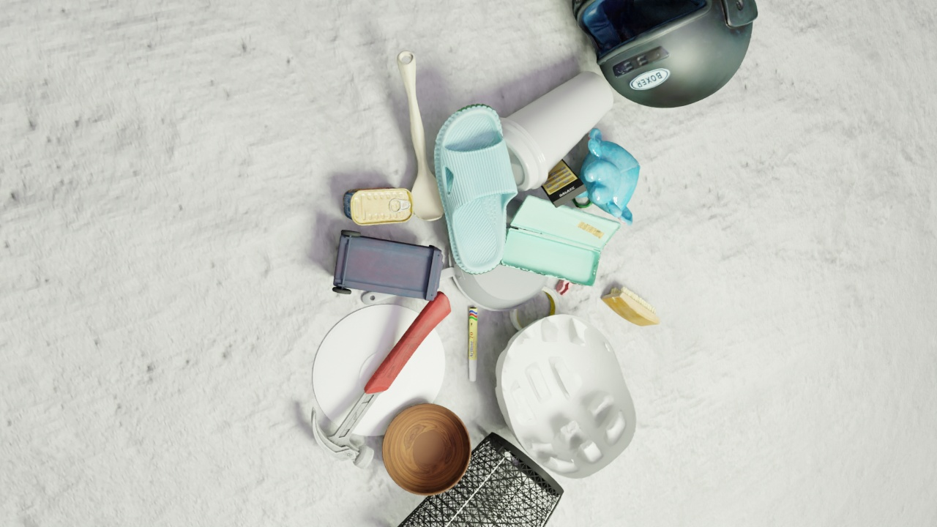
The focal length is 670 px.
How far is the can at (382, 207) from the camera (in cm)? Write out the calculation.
Edges: (343, 208), (412, 204)
Real size across the view ≈ 10.8 cm
Size in pixels = √((412 − 343)² + (208 − 204)²) = 69 px
Distance from the camera = focal length × real size ÷ size in pixels = 670 × 10.8 ÷ 69 = 104.9 cm
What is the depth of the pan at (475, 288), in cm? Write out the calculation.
Edges: (367, 292), (525, 302)
Real size across the view ≈ 26.8 cm
Size in pixels = √((525 − 367)² + (302 − 292)²) = 158 px
Distance from the camera = focal length × real size ÷ size in pixels = 670 × 26.8 ÷ 158 = 113.6 cm
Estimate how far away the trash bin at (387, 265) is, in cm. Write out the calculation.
Edges: (336, 259), (439, 279)
Real size across the view ≈ 16.4 cm
Size in pixels = √((439 − 336)² + (279 − 259)²) = 105 px
Distance from the camera = focal length × real size ÷ size in pixels = 670 × 16.4 ÷ 105 = 104.6 cm
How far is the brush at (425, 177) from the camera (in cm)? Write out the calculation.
Edges: (399, 53), (429, 221)
Real size across the view ≈ 26.2 cm
Size in pixels = √((429 − 399)² + (221 − 53)²) = 171 px
Distance from the camera = focal length × real size ÷ size in pixels = 670 × 26.2 ÷ 171 = 102.7 cm
